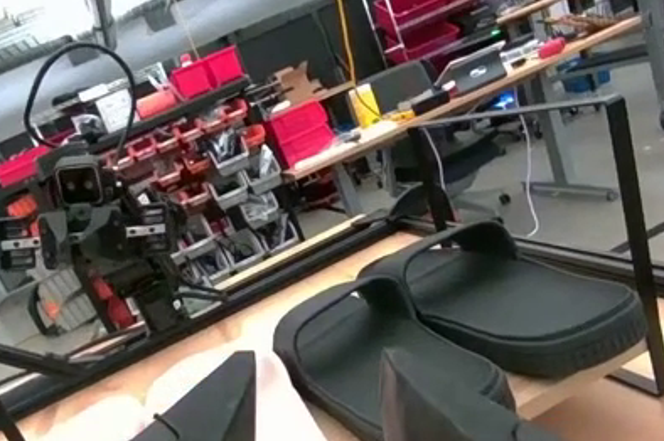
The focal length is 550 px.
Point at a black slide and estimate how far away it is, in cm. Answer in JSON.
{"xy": [551, 320], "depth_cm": 31.4}
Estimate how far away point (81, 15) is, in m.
4.45
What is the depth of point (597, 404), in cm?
33.2
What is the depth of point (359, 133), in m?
2.58
